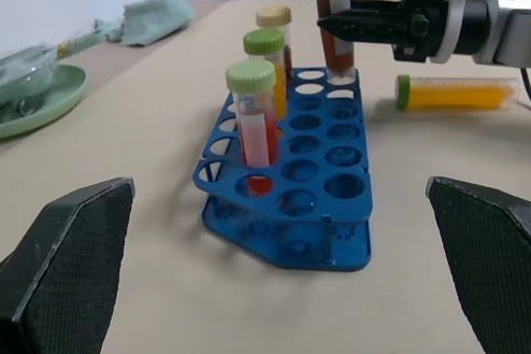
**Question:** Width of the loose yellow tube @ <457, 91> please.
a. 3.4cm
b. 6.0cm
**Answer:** a

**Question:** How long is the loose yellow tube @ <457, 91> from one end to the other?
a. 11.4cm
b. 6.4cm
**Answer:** a

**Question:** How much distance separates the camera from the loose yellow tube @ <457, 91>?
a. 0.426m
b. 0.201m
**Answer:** a

